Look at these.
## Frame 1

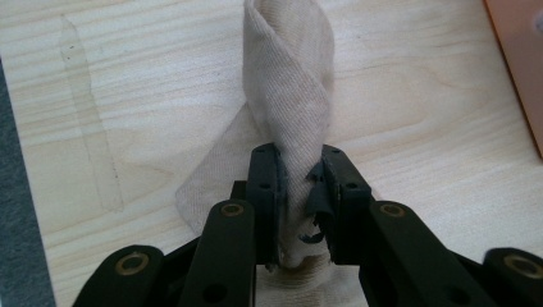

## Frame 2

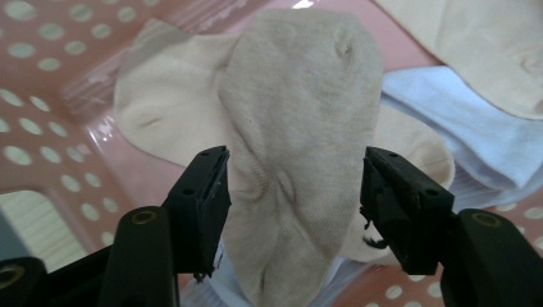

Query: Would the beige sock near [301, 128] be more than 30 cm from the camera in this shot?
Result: No
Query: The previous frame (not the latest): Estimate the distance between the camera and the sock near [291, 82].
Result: Looks like 8.8 cm.
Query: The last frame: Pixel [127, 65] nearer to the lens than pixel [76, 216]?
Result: No
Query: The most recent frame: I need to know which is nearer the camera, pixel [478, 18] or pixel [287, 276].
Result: Pixel [287, 276] sits closer.
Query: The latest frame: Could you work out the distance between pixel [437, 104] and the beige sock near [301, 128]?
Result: Around 7.7 cm.
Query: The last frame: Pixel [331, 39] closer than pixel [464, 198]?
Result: Yes
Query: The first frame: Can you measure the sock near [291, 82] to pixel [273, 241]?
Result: approx 4.8 cm
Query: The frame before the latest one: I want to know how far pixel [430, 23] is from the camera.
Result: Its depth is about 13.2 cm.
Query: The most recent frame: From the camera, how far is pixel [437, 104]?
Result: 14.7 cm or so.
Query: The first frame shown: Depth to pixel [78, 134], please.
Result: 12.5 cm or so.
